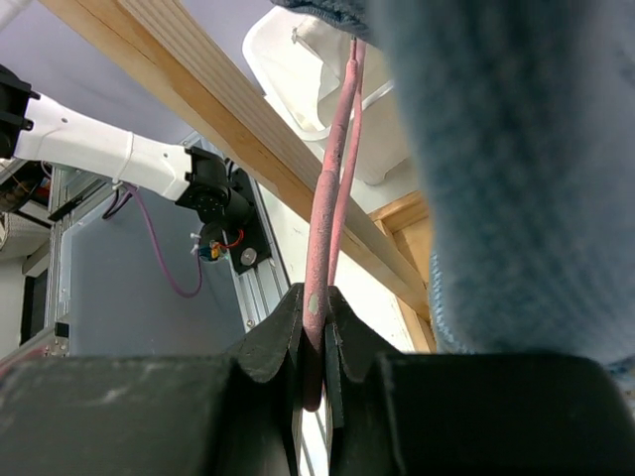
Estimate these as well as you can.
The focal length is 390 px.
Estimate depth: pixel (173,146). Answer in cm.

Pixel (173,146) appears at a camera distance of 53.8 centimeters.

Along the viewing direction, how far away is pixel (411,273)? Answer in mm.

Pixel (411,273) has a depth from the camera of 385 millimeters.

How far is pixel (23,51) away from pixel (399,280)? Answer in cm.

Pixel (399,280) lies at a distance from pixel (23,51) of about 71.8 centimeters.

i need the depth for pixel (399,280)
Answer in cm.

Looking through the camera, pixel (399,280) is about 33.4 centimeters away.

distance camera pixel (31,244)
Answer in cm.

In camera coordinates, pixel (31,244) has a depth of 243.5 centimeters.

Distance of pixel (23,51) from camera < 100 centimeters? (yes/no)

Yes

